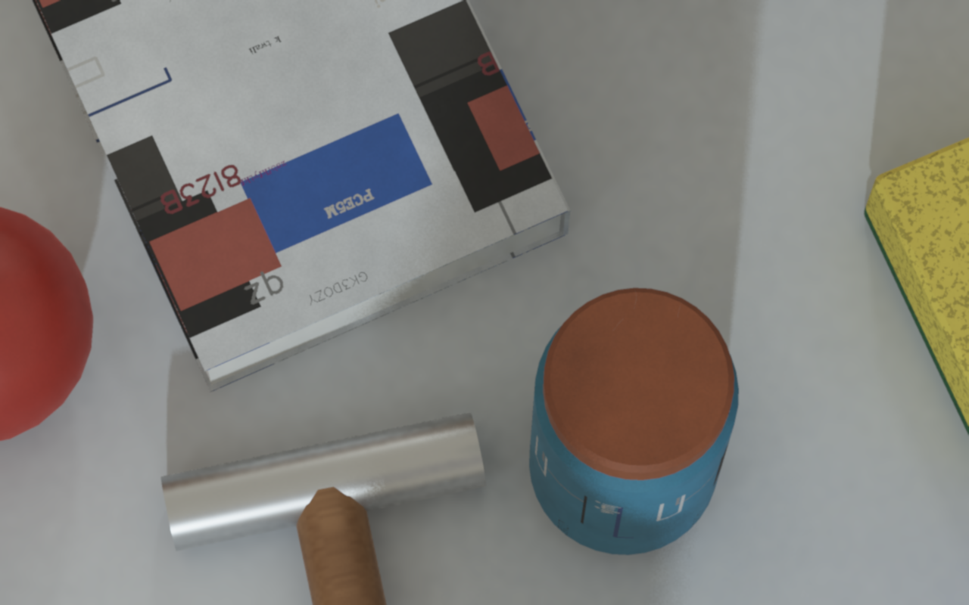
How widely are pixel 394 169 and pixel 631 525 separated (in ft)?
0.52

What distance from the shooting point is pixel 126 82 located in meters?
1.41

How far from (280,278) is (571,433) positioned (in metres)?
0.16

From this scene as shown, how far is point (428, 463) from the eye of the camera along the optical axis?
1.39m

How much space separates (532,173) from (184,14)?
13.6 centimetres

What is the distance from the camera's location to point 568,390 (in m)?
1.28

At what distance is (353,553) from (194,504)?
5.7cm

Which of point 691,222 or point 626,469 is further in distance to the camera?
point 691,222

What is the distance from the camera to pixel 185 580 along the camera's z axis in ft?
4.60

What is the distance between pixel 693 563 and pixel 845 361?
0.299 ft

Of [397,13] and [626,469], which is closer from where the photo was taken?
[626,469]

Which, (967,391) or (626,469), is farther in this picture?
(967,391)

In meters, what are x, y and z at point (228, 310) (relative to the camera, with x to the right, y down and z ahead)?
(-0.089, 0.003, 1.393)

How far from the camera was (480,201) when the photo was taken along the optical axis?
1403 millimetres

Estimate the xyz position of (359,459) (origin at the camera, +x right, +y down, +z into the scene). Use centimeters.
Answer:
(-4.3, 5.4, 138.5)

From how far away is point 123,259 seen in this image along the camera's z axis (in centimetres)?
143.0

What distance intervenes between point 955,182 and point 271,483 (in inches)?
10.23

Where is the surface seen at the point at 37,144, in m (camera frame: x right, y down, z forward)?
(-0.161, -0.057, 1.441)

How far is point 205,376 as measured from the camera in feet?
4.65

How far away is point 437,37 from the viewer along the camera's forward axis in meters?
1.42

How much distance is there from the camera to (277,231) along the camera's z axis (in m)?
1.40
